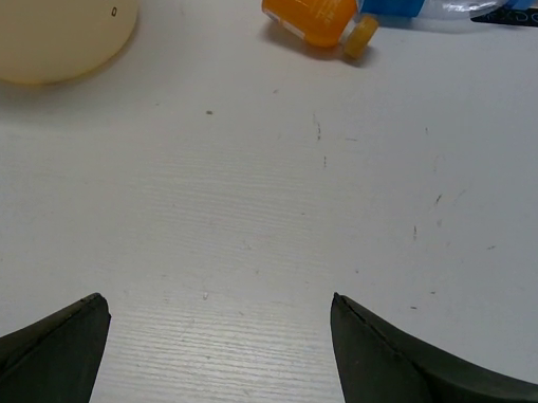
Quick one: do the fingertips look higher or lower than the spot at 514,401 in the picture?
Higher.
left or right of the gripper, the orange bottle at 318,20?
right
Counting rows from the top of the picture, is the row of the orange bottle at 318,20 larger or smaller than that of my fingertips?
Smaller.
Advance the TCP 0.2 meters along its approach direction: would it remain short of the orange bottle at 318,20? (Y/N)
Y.
